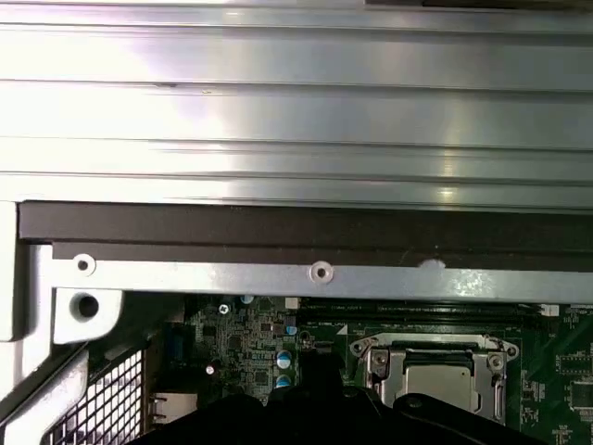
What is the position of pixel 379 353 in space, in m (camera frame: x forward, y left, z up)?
(0.218, -0.049, -0.075)

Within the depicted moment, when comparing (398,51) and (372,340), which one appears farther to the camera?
(398,51)

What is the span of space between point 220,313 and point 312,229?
165 millimetres

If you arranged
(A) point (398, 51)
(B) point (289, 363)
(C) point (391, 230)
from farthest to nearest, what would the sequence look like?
(A) point (398, 51) → (B) point (289, 363) → (C) point (391, 230)

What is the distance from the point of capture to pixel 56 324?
0.08m

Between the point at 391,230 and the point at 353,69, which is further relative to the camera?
the point at 353,69

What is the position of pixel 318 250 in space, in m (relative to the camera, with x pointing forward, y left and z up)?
(0.076, -0.004, -0.005)

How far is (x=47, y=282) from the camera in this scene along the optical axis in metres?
0.08

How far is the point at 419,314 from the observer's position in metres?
0.22

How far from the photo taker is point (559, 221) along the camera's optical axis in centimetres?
7.5

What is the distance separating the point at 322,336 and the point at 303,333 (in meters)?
0.01

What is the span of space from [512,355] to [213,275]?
22.0cm

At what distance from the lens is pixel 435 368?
0.701 feet

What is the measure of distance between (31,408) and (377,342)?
17.6 cm

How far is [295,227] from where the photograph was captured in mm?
75

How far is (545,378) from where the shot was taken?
0.22 meters

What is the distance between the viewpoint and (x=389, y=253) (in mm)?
76

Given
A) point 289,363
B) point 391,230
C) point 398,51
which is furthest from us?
point 398,51

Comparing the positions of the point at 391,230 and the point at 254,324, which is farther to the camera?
the point at 254,324

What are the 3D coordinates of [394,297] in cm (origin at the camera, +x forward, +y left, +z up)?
(7.6, -2.0, -1.4)

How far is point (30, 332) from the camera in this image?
0.258ft

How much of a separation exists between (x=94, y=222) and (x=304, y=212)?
4.4 cm

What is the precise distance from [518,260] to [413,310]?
154 mm
